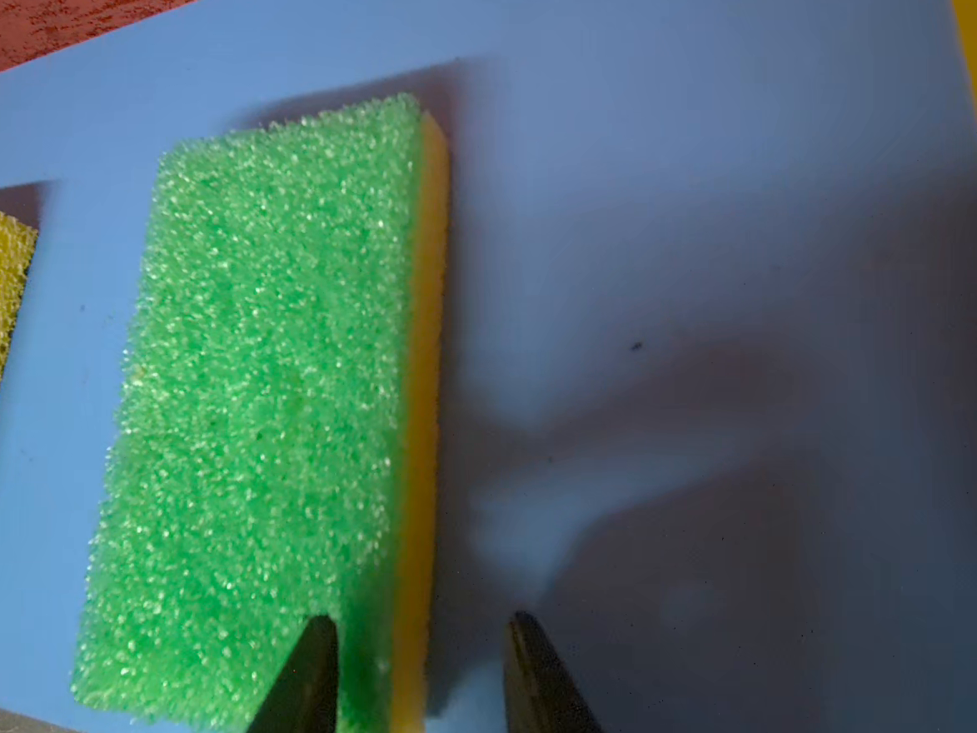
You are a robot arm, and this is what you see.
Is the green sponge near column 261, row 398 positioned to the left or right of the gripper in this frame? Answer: left
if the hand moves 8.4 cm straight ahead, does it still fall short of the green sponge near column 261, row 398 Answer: Nope.
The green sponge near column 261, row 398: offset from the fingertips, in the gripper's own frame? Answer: 2.9 cm to the left, 2.3 cm up, 3.7 cm forward.
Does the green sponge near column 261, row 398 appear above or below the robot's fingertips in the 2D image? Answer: Above.
